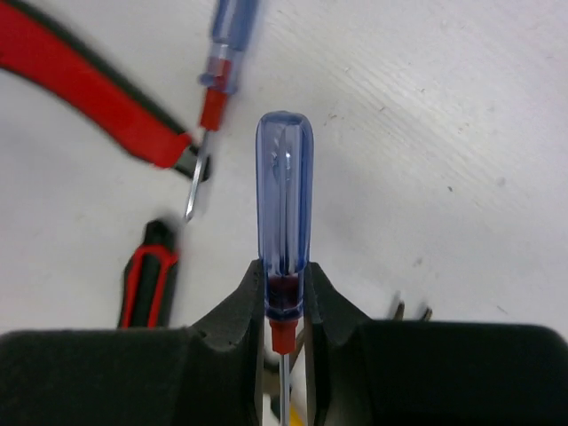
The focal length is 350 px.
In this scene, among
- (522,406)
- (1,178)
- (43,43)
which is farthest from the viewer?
(1,178)

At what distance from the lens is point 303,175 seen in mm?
108

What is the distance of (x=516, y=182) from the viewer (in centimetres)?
19.4

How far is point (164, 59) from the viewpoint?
0.643 feet

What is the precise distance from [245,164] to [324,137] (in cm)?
4.9

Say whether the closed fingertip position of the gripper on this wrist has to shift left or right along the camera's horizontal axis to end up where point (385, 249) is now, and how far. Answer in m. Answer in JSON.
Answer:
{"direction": "right", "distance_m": 0.061}

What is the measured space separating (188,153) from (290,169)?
0.114m

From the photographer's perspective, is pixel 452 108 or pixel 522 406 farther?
pixel 452 108

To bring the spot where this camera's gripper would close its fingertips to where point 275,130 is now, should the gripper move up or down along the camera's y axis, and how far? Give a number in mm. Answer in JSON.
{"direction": "up", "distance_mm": 49}

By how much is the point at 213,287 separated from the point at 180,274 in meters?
0.024

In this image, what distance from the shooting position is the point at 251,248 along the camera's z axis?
0.223 meters

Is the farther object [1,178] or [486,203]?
[1,178]

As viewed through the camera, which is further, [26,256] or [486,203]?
[26,256]

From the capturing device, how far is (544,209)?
0.196 m

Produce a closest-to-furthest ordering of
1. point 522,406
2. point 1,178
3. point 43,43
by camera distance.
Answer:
1. point 522,406
2. point 43,43
3. point 1,178

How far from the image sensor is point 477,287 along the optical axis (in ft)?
0.701

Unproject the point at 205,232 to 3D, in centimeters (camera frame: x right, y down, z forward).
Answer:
(-5.3, 1.1, 22.3)

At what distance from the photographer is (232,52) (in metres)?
0.180

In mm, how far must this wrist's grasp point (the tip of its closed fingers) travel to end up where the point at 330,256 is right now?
75

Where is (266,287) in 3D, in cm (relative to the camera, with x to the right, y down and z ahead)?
(-0.8, 2.6, 12.6)

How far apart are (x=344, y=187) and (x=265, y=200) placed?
105 millimetres

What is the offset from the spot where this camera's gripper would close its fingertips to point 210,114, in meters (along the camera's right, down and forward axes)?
(-0.040, -0.078, 0.040)

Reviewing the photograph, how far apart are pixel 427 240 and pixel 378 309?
0.178 ft

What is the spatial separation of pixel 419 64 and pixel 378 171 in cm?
6.0

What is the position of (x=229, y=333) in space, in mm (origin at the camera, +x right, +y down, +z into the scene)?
(-13, 25, 75)

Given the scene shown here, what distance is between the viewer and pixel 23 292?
0.827 ft

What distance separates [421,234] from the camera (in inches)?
8.20
